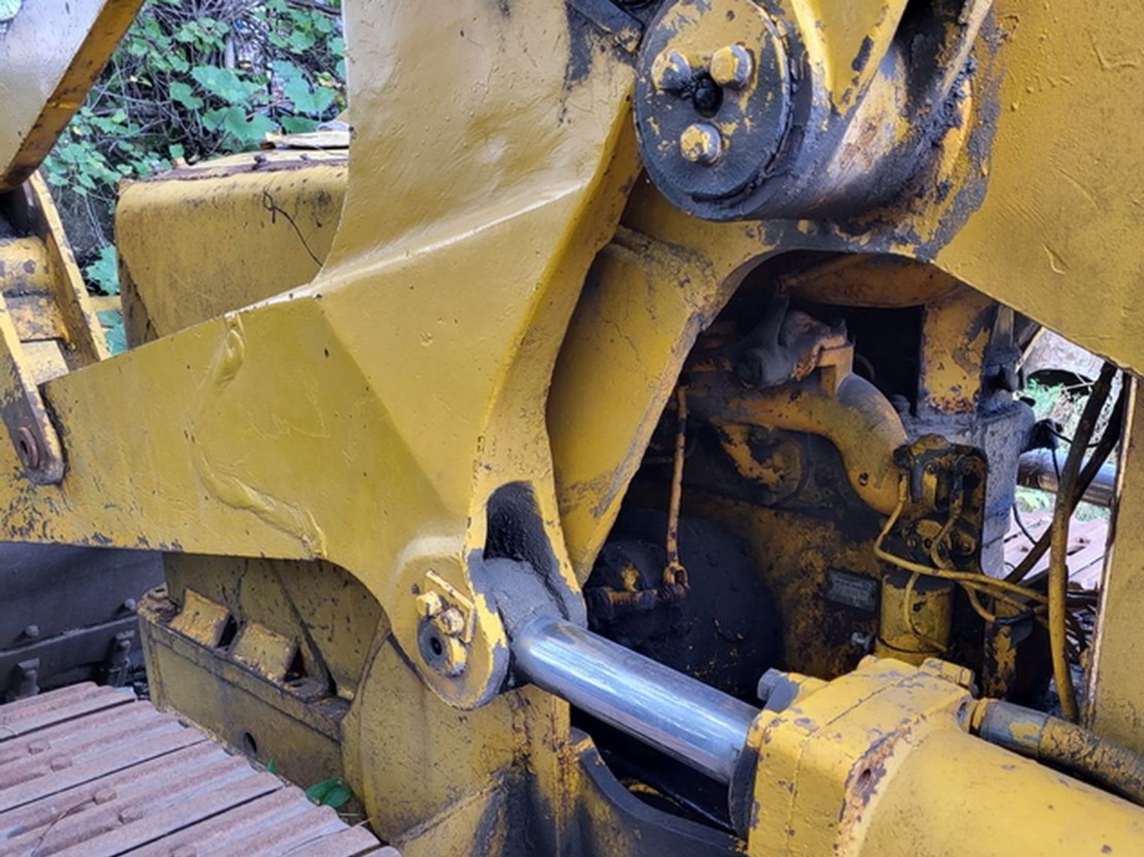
Query: How far off is the electrical wire @ (1063, 543) from the chrome hydraulic piston rod @ (635, 694)? Reply in plain English.
Result: 1.8 feet or so.
Query: i need the depth for the chrome hydraulic piston rod
Reply in plain English.
Result: Depth: 7.9 feet.
Query: The hydraulic hose @ (1108, 770) from the spot at (875, 723), distance? Reply in plain English.
Result: Looks like 0.9 feet.
Query: Estimate how far from the lens the hydraulic hose is. Reply in plain English.
Result: Roughly 7.2 feet from the viewpoint.
Query: Camera-to-electrical wire @ (1063, 543) range? Reply in plain English.
Result: Around 7.7 feet.
Query: I'm wondering how far the spot at (564, 4) is from the spot at (1038, 265). Reply in plain English.
Result: It comes to 2.3 feet.
